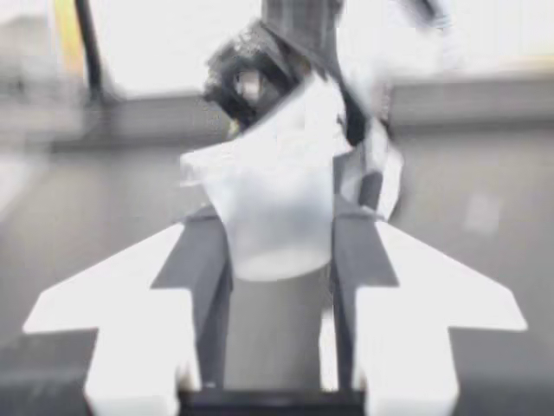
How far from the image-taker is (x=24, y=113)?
859 millimetres

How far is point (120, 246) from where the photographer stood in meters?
0.490

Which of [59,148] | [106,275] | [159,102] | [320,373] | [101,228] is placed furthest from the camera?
[159,102]

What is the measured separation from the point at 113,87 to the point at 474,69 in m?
0.575

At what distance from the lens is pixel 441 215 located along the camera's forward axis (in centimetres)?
50.5

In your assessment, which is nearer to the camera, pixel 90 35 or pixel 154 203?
pixel 154 203

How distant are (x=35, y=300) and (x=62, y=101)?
1.757ft

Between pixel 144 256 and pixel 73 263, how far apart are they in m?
0.418

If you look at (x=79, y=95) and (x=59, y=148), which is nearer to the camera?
(x=59, y=148)

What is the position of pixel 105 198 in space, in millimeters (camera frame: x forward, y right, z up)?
(580, -178, 19)

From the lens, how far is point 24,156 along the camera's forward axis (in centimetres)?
69.8

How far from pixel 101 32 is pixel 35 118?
0.169 meters

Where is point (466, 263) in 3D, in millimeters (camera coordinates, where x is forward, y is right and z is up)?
(436, 151, -38)

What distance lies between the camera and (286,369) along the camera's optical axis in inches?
13.59

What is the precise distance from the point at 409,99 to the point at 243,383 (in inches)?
22.21

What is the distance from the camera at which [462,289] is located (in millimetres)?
71

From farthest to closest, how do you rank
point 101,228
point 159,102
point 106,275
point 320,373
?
1. point 159,102
2. point 101,228
3. point 320,373
4. point 106,275

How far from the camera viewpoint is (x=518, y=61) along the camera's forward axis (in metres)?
0.893

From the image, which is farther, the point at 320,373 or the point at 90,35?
the point at 90,35

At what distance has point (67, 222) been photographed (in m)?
0.539

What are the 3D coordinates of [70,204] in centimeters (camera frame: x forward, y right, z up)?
(57.1, -21.1, 1.1)

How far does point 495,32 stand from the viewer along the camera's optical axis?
88.0 centimetres

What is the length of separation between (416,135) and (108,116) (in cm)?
44.9
